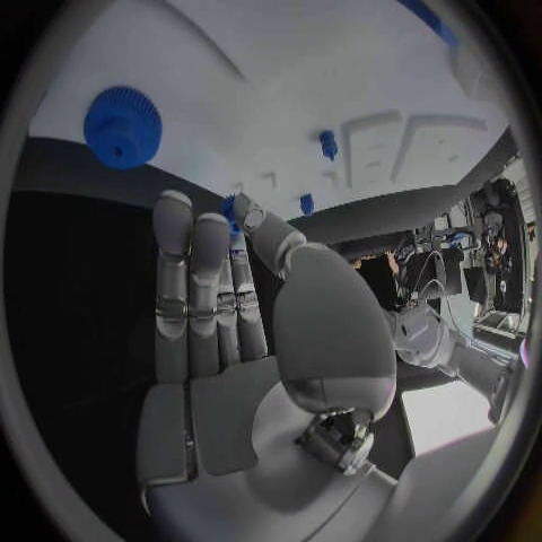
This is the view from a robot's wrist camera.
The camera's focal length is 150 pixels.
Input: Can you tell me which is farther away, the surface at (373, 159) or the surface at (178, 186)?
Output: the surface at (178, 186)
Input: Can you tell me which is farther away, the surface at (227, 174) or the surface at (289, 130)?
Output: the surface at (227, 174)
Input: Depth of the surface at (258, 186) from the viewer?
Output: 18.5 cm
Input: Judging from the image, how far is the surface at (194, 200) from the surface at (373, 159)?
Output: 22.9 cm
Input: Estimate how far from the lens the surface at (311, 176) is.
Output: 17.2 cm
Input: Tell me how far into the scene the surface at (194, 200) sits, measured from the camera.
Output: 19.4 cm
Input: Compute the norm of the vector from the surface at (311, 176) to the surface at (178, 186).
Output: 16.4 cm
